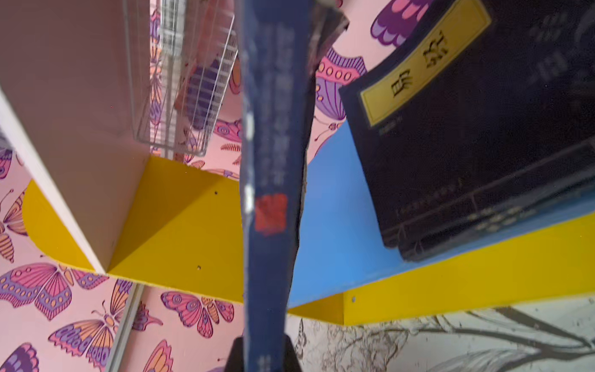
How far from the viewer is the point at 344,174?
359mm

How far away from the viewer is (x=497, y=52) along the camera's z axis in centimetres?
16.6

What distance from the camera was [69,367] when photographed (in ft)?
1.98

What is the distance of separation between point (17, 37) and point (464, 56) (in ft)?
0.74

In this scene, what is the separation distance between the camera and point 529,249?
0.953 feet

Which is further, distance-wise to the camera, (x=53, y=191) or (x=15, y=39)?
(x=53, y=191)

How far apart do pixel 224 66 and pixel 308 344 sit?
562mm

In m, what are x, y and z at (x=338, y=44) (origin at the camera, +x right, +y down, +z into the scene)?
(0.054, -0.186, 0.416)

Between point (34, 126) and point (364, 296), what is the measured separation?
0.46 meters

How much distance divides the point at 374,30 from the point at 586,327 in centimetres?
34.7

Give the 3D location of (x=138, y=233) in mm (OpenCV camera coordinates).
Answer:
(-246, 69, 414)

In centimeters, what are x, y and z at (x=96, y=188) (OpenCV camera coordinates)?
(-19.1, 0.2, 25.1)

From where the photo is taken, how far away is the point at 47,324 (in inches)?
24.10

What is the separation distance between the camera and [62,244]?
362 mm

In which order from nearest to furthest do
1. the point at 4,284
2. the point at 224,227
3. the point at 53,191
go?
the point at 53,191, the point at 224,227, the point at 4,284

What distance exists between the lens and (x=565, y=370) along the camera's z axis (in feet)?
0.84

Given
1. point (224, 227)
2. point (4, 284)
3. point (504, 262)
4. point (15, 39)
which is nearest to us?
point (15, 39)

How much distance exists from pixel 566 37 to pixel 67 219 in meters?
0.33

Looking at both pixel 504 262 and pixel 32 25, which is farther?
pixel 504 262

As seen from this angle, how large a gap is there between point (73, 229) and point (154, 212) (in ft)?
0.68

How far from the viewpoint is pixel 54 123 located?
0.15 m

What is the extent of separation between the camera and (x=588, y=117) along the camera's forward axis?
0.13 meters

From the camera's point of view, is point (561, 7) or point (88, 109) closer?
point (561, 7)
